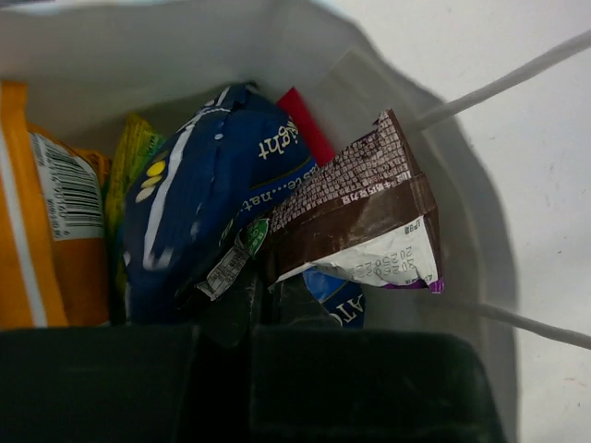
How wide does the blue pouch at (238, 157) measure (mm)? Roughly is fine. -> Approx. 40 mm
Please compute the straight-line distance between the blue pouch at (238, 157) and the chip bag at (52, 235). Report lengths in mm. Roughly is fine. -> Approx. 66 mm
